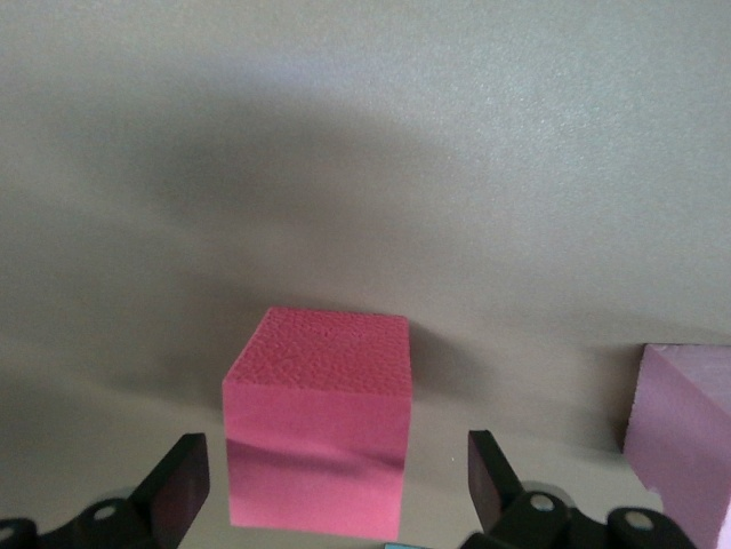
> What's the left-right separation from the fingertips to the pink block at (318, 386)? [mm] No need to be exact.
4 mm left
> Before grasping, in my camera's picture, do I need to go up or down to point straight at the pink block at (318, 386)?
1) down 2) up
2
